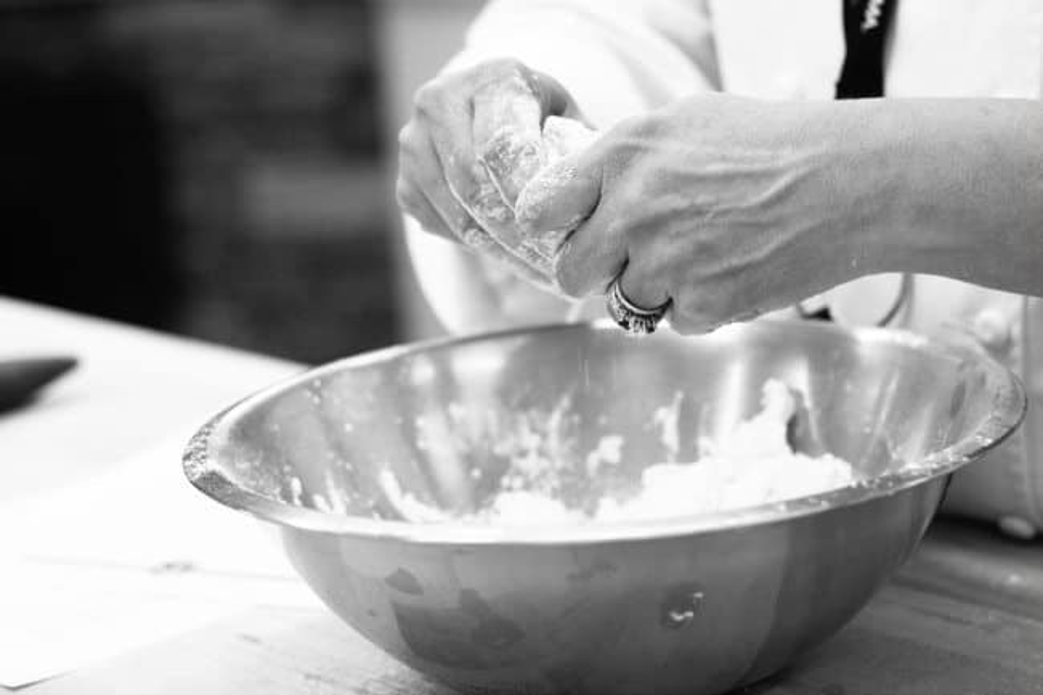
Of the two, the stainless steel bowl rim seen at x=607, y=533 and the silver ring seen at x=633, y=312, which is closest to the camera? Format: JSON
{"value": "stainless steel bowl rim"}

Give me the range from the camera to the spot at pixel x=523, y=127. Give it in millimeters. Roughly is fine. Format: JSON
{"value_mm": 827}

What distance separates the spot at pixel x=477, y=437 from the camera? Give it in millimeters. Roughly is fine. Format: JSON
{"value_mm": 941}

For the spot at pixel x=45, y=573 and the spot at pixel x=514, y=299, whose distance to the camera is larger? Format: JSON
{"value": "spot at pixel x=514, y=299"}

